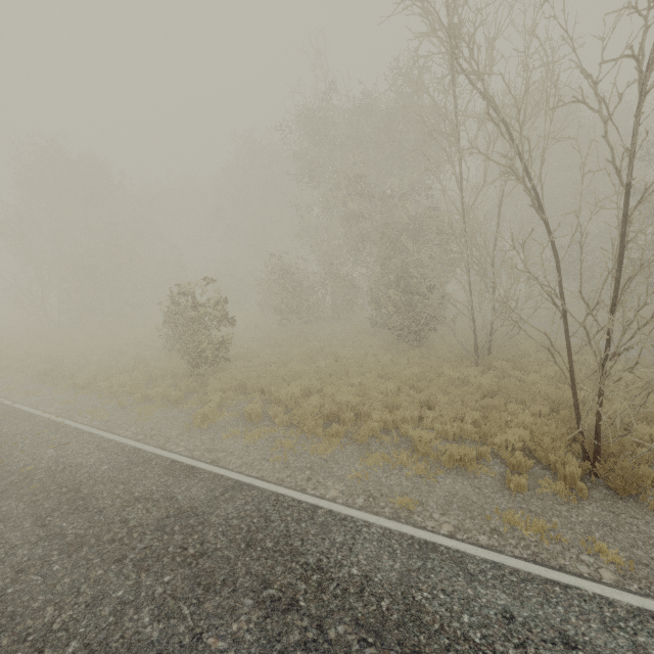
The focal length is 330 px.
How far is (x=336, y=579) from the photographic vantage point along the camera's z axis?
165 inches

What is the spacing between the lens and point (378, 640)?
3.48 meters

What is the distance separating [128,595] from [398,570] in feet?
11.2

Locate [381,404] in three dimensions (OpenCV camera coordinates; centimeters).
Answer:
(160, 226, 957)

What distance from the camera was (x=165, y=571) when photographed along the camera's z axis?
14.3 ft

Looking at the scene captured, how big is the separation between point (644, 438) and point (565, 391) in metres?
2.22

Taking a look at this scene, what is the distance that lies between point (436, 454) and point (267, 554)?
4.08 m

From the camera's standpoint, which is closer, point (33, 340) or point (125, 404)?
point (125, 404)

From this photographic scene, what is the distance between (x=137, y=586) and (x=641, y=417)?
34.4ft

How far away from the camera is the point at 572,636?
137 inches

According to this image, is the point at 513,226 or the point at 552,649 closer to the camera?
the point at 552,649

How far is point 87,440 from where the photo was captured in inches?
316

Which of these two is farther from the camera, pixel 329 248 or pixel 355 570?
pixel 329 248

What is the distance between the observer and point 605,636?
347cm

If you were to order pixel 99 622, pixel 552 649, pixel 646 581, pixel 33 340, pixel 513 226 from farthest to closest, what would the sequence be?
pixel 513 226, pixel 33 340, pixel 646 581, pixel 99 622, pixel 552 649

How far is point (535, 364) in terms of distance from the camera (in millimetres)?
11711

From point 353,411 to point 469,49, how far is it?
8680 millimetres

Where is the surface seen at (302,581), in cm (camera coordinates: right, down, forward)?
(-31, 325, 417)

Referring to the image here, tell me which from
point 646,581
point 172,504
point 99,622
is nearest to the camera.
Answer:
point 99,622

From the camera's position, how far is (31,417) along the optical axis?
9.51 metres

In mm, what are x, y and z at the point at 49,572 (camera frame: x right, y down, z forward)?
(-3745, 3317, 4414)

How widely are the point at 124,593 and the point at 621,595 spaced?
19.9 ft
